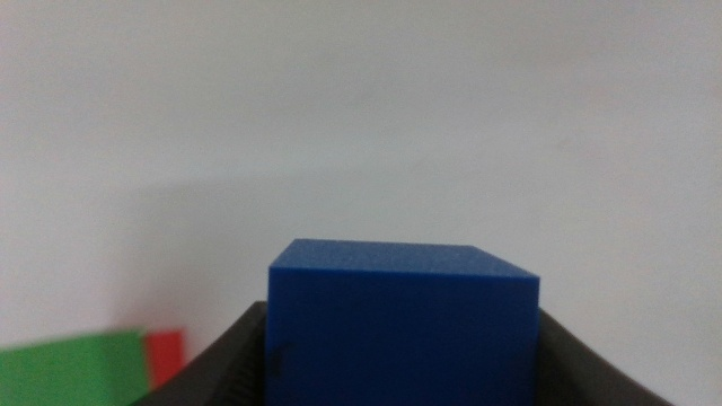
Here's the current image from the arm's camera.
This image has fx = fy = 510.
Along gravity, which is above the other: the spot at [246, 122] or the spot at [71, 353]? The spot at [71, 353]
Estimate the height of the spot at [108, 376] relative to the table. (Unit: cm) 9.8 cm
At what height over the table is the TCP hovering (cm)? 20.4 cm
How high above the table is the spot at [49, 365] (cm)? 10.9 cm
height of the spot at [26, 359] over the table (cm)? 10.8 cm
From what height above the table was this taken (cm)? 32.7 cm
